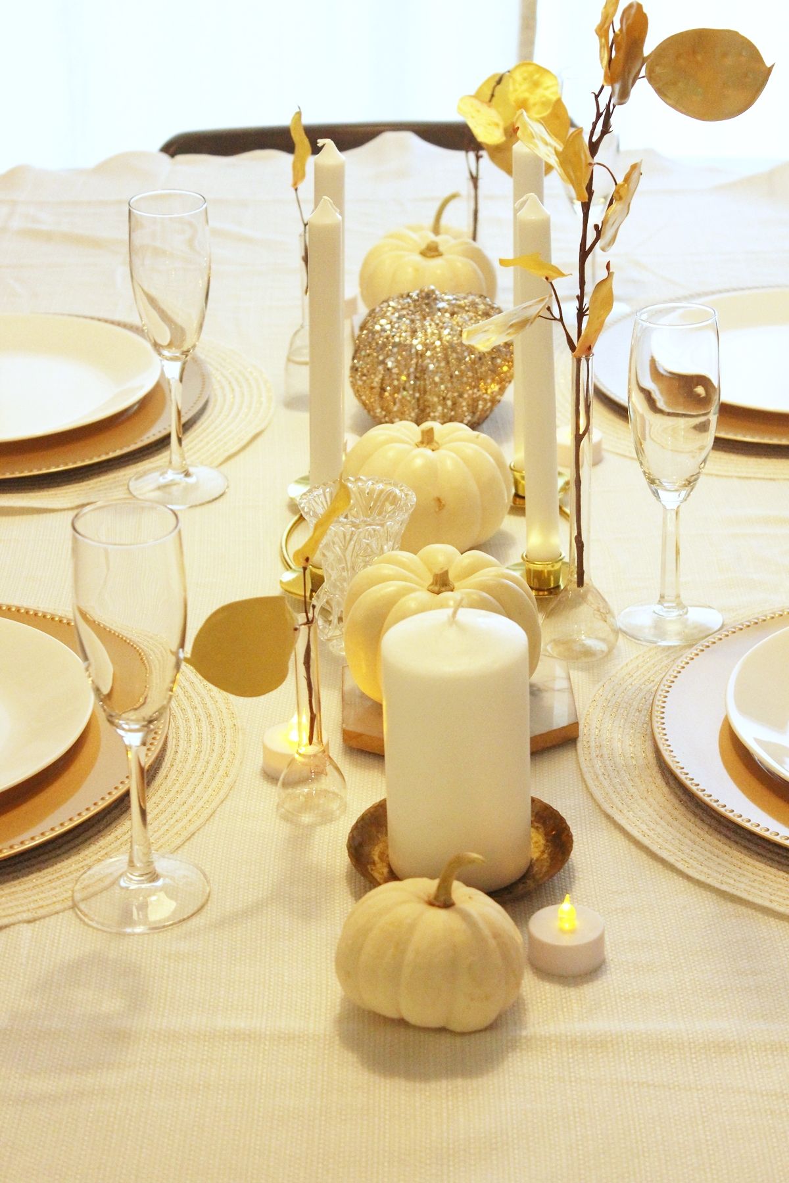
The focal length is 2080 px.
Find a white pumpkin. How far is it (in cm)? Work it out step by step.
Position in the image: (425, 594)
Edges: (344, 620), (524, 579)
Apparent span = sqrt((524 - 344)^2 + (620 - 579)^2) = 185 px
True span ≈ 9.5 cm
Distance from the camera = focal length * true span / apparent span = 2080 * 9.5 / 185 = 106.8 cm
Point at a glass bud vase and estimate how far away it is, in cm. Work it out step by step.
Position in the image: (578, 597)
Edges: (578, 660), (583, 357)
Apparent span = sqrt((583 - 578)^2 + (660 - 357)^2) = 303 px
True span ≈ 17.0 cm
Distance from the camera = focal length * true span / apparent span = 2080 * 17.0 / 303 = 116.7 cm
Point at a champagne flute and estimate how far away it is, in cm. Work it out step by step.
Position in the image: (131, 693)
Edges: (128, 498), (142, 931)
Apparent span = sqrt((142 - 128)^2 + (931 - 498)^2) = 433 px
True span ≈ 19.1 cm
Distance from the camera = focal length * true span / apparent span = 2080 * 19.1 / 433 = 91.8 cm
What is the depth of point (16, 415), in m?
1.435
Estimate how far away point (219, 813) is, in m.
1.048
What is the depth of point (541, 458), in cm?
121.6
